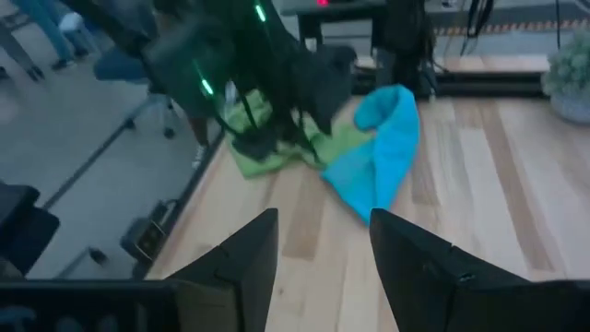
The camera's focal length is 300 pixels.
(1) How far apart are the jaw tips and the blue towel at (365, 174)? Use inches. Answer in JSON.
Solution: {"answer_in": 15.4}
